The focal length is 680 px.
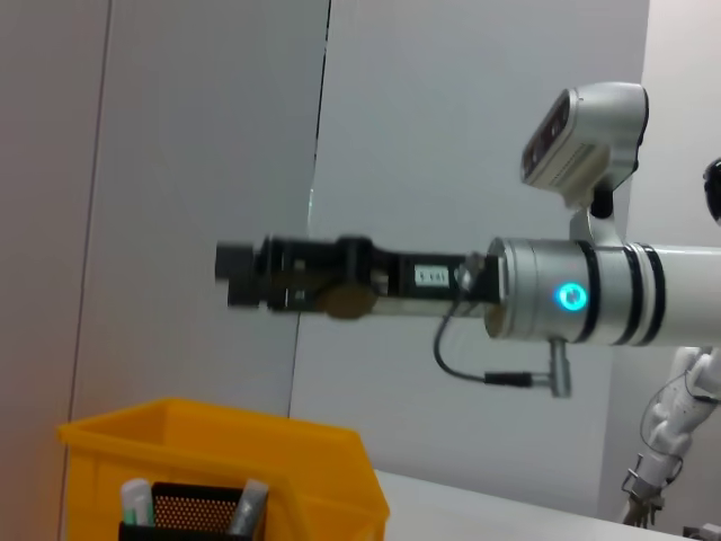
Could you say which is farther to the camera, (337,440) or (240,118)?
(240,118)

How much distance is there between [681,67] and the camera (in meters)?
2.37

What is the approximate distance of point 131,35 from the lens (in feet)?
1.91

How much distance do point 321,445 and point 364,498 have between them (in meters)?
0.05

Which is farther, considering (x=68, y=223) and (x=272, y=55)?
(x=272, y=55)

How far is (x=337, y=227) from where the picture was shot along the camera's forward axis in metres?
0.92

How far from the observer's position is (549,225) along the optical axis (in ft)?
2.75

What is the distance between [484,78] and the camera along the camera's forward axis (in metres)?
0.87

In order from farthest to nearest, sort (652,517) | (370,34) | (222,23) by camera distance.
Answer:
(652,517) → (370,34) → (222,23)

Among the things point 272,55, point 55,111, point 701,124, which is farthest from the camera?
point 701,124

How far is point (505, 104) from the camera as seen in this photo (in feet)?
2.81

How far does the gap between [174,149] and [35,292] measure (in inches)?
7.98

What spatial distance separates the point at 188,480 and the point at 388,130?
0.57 metres

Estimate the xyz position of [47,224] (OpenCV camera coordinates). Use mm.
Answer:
(-226, -36, 514)

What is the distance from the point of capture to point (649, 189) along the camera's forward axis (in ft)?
7.86

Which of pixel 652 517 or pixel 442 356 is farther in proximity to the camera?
pixel 652 517

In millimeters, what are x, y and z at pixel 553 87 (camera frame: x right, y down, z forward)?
(244, -227, 840)

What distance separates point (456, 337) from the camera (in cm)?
86.9

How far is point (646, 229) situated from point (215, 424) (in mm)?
2150

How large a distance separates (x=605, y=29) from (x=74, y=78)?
0.61 metres

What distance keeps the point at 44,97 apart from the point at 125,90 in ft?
0.29

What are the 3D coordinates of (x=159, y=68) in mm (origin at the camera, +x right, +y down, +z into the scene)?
(-173, -184, 619)

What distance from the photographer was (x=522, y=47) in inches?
33.57
